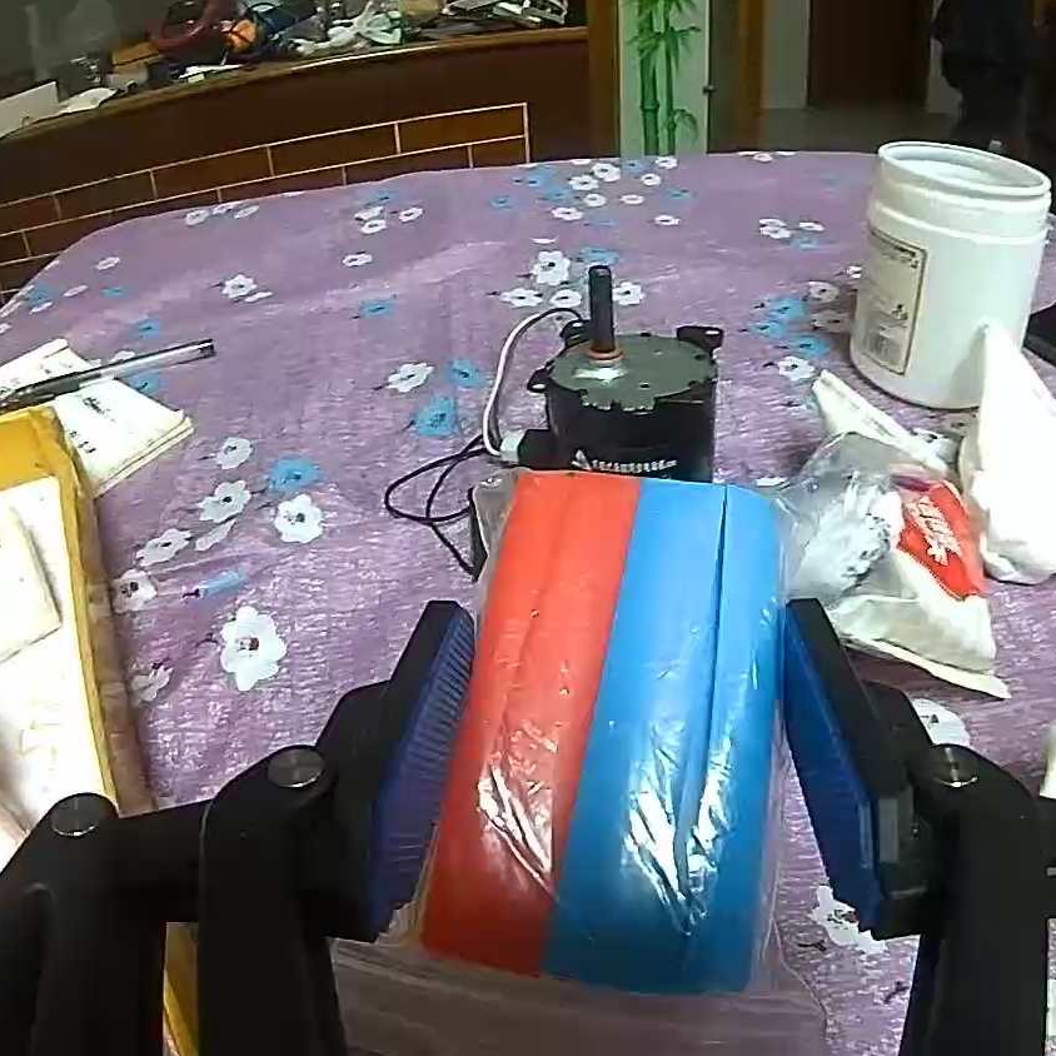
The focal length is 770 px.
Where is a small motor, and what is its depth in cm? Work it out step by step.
Position in the image: (628, 403)
Edge pixels: (549, 365), (716, 378)
Apparent size = sqrt((716 - 549)^2 + (378 - 365)^2) = 168 px
Actual size ≈ 5.6 cm
Depth = focal length * actual size / apparent size = 770 * 5.6 / 168 = 25.7 cm
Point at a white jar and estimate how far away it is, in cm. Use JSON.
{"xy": [955, 217], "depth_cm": 28.5}
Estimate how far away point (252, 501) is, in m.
0.279
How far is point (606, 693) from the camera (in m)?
0.101
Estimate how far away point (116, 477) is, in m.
0.287
